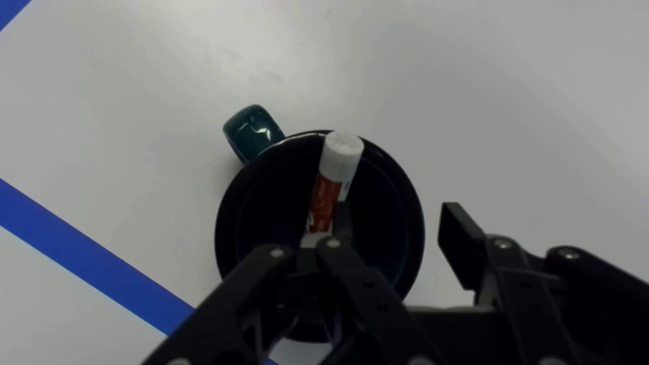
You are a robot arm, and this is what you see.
Is the point at (80, 31) or is the marker located at (329, 185) the farther one from the camera?
=> point at (80, 31)
please estimate depth for the point at (319, 93)
(Unit: mm) Just the number.
=> 282
Compute the depth of the point at (580, 234) in camera coordinates. (Unit: mm) Just the number.
=> 307
At what distance from the camera does the point at (314, 268) appear? (Unit: mm) Just the number.
=> 120
